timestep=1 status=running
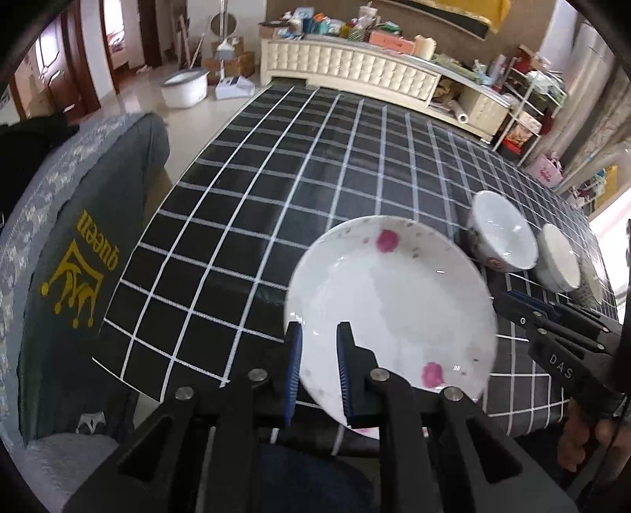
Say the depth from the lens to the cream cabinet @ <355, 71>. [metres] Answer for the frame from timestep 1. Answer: 1.158
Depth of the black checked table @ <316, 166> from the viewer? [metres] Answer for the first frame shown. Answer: 0.297
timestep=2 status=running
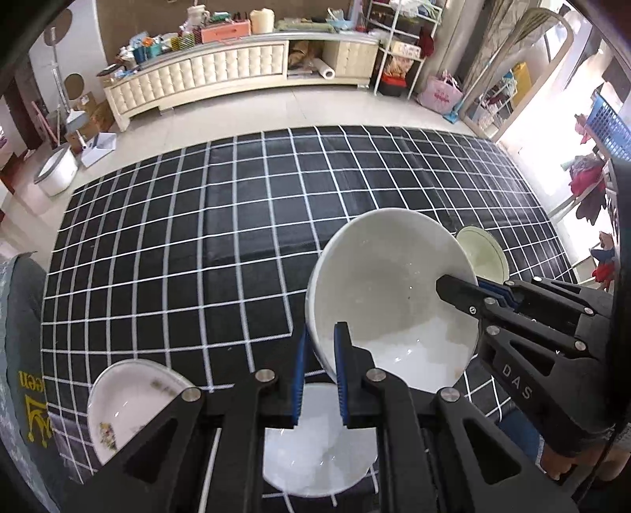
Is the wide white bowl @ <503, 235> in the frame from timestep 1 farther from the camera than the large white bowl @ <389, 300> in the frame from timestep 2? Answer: yes
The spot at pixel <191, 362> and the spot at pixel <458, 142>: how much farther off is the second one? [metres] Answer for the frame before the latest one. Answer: 0.234
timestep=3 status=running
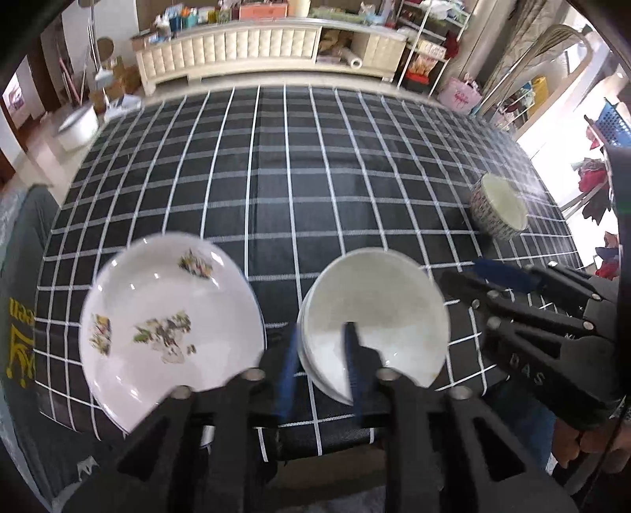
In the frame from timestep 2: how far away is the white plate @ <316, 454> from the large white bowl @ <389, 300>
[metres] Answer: 0.185
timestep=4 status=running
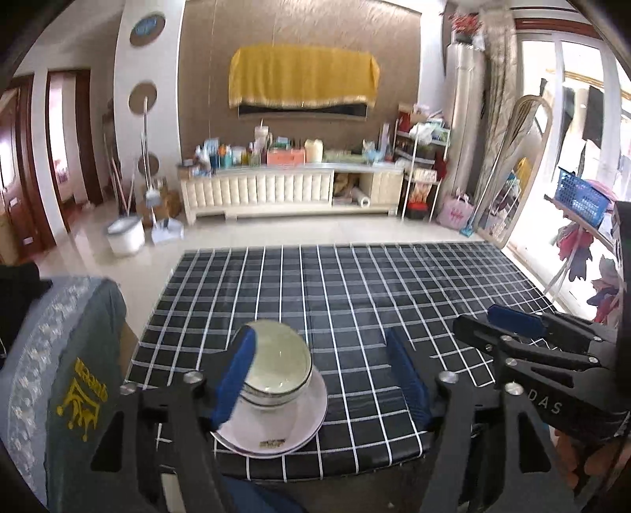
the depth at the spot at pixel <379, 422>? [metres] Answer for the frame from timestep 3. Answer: 0.063
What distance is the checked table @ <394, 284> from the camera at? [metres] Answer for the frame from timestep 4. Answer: 0.579
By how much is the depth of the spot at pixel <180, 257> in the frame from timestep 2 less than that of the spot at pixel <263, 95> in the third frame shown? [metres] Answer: 0.083
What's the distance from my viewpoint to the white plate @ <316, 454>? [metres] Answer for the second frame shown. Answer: 0.197
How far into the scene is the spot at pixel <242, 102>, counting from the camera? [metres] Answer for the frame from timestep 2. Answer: 1.155
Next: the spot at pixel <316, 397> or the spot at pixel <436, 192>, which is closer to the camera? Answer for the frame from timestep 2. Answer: spot at pixel <316, 397>
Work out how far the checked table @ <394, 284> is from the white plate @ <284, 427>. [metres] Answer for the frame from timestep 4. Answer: 0.422
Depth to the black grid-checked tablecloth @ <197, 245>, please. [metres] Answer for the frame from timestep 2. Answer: 0.289
